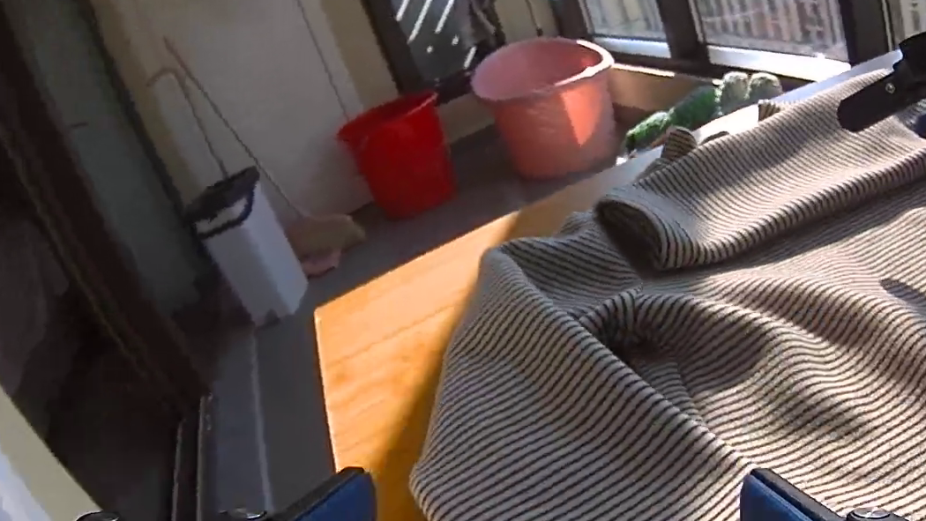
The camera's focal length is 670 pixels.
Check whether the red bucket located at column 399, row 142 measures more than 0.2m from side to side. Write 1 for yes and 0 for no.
1

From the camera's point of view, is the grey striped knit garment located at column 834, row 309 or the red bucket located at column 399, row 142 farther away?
The red bucket.

